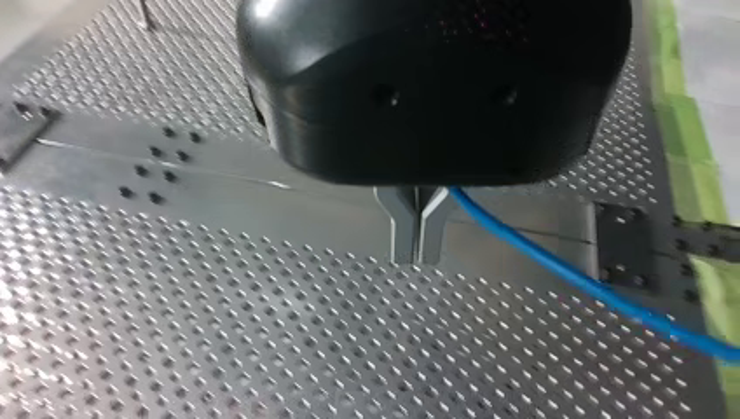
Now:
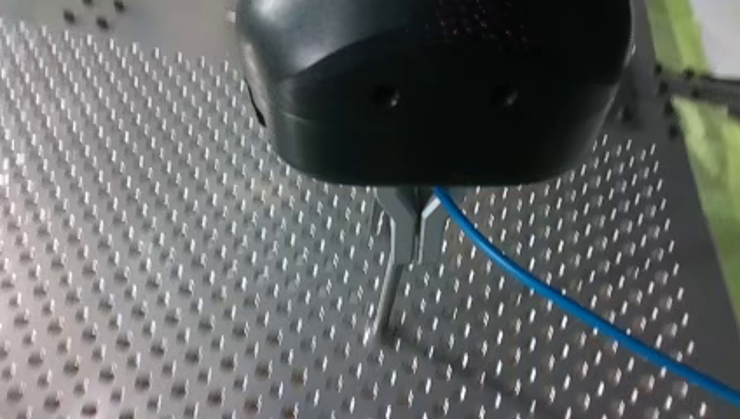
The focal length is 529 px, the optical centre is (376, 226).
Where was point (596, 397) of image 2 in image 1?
out of view
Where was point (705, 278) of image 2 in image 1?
out of view
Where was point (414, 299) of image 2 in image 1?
out of view
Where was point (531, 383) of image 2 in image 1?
out of view
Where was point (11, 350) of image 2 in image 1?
out of view
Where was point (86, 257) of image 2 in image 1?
out of view
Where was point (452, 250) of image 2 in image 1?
out of view
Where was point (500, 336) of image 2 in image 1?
out of view
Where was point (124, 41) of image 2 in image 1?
[175, 219]
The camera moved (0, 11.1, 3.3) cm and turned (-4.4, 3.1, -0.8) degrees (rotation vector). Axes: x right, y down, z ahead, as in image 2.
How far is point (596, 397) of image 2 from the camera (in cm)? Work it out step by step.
Same point in image 1: out of view, so can't triangulate
Depth ≈ 30.7 cm
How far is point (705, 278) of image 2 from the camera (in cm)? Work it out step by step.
Same point in image 1: out of view, so can't triangulate
Depth ≈ 36.4 cm
